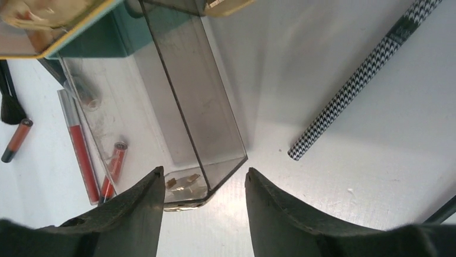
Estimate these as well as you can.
If the wrist camera were aimed at the black brush at pixel x=13, y=115, which way should it pan to aim at the houndstooth pencil at pixel x=397, y=32, right or left? Right.
In normalised coordinates running from -1 at the left edge to +1 at the right edge, is the black brush at pixel x=13, y=115's horizontal coordinate positive or negative? Negative.
Once the photo is flipped left to right, which side of the frame holds the houndstooth pencil at pixel x=397, y=32, left or right? Left.
If pixel size alone were used to judge real size, would that method overestimate or underestimate the black brush at pixel x=13, y=115 relative to the houndstooth pencil at pixel x=397, y=32? Underestimate.
